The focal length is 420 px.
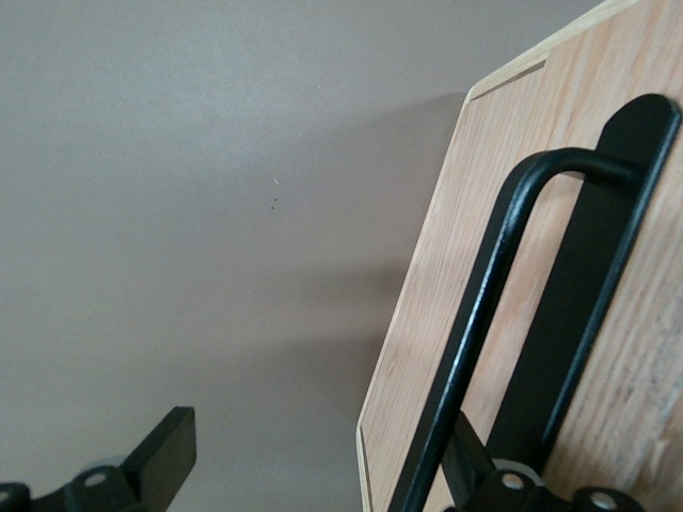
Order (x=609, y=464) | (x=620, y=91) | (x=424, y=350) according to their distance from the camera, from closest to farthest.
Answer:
(x=609, y=464), (x=620, y=91), (x=424, y=350)

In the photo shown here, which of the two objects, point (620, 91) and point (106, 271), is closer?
point (620, 91)

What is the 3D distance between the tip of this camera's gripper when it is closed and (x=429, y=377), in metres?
0.12

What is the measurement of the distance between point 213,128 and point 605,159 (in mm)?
308

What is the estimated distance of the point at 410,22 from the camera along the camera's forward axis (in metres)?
0.34

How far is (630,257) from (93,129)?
1.258 feet

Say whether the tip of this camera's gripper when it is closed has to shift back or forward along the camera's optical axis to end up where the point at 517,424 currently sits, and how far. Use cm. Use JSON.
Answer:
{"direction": "back", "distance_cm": 2.0}

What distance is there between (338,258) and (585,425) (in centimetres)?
27.6

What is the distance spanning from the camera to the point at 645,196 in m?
0.12

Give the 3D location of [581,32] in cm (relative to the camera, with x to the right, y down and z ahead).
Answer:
(10.3, -10.0, 18.0)

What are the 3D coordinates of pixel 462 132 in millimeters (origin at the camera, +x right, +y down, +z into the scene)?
(93, -102, 325)

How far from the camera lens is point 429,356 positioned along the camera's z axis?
0.27m

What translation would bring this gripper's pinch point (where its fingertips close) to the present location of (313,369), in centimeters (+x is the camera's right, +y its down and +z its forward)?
(-1.8, 5.2, 23.9)

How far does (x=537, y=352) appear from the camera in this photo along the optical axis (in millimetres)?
143

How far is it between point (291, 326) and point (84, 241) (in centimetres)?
19.7

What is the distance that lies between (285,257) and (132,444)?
243 millimetres

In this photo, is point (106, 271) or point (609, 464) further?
point (106, 271)

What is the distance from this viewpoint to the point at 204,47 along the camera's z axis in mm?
335

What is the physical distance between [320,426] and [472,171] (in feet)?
0.95

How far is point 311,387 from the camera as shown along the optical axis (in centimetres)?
40.7

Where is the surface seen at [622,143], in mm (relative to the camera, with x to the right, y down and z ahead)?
(87, -37, 128)

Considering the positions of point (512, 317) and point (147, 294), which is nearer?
point (512, 317)

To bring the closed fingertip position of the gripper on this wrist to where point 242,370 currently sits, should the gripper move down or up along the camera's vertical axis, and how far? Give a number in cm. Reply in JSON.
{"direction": "down", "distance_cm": 5.2}

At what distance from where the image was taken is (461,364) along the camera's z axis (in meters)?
0.12

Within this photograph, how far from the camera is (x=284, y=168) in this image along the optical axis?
35.9 cm

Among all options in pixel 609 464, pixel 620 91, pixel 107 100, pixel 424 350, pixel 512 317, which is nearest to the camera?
pixel 609 464

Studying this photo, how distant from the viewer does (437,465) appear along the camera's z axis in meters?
0.12
